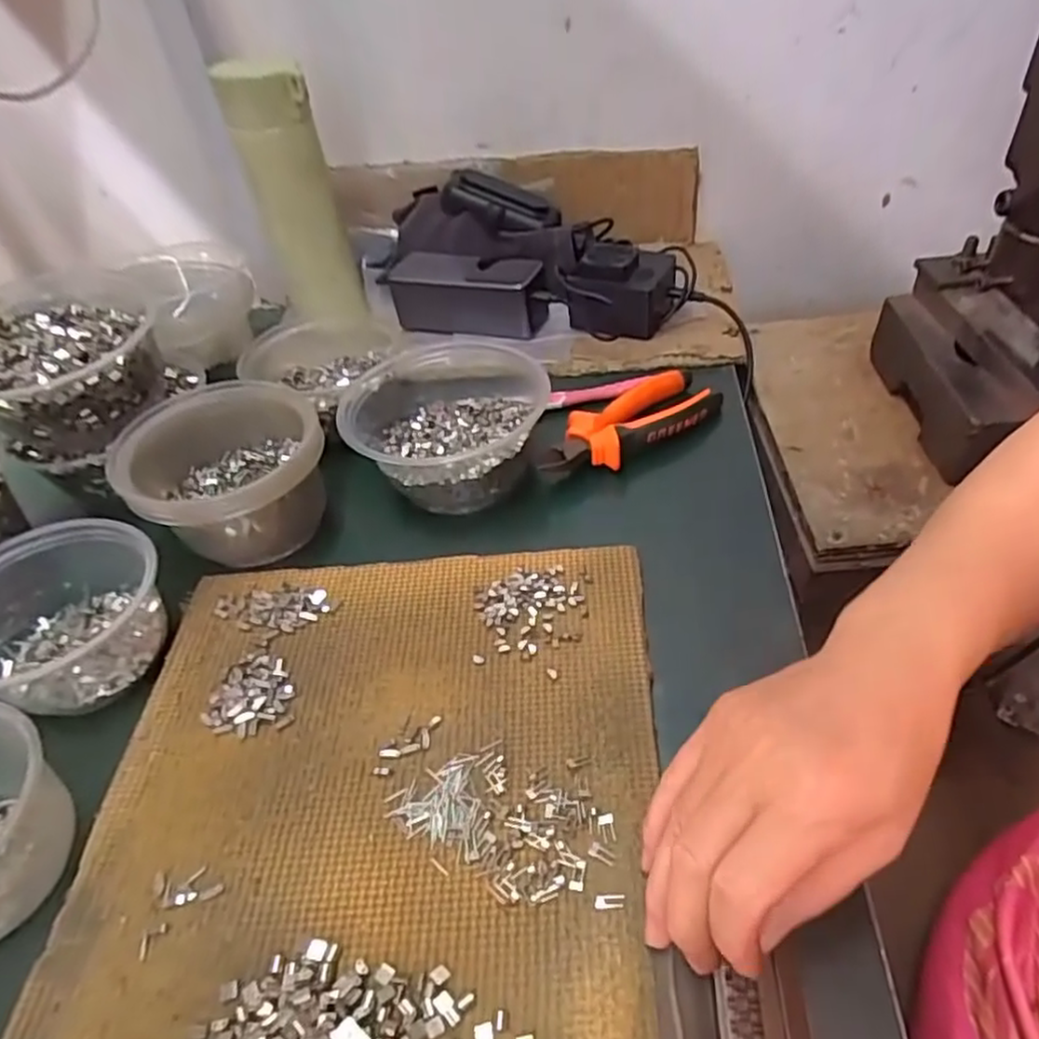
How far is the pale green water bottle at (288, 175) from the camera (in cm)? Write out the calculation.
Endpoints: (250, 61), (338, 320)
True size ≈ 22.5 cm
Size in the image = √((338 − 250)² + (320 − 61)²) = 274 px
Focal length ≈ 700 px
Depth = focal length × true size ÷ size in the image = 700 × 22.5 ÷ 274 = 57.5 cm
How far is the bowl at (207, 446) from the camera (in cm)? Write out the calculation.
Endpoints: (106, 474), (323, 476)
True size ≈ 13.7 cm
Size in the image = √((323 − 106)² + (476 − 474)²) = 217 px
Depth = focal length × true size ÷ size in the image = 700 × 13.7 ÷ 217 = 44.2 cm
